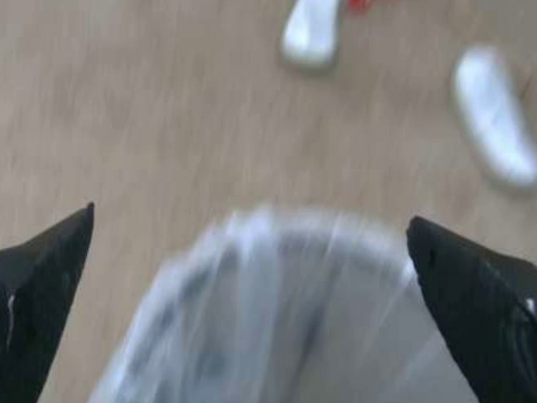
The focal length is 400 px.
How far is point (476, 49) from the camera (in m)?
0.806
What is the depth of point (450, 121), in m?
0.698
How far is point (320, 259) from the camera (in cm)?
25.8
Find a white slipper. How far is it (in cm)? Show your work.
Pixel: (310, 41)
Edge pixels: (290, 13), (337, 19)
Size in the image = √((337 - 290)² + (19 - 13)²) = 47 px
Real size ≈ 9.1 cm
Depth = focal length × real size / size in the image = 400 × 9.1 / 47 = 77.4 cm
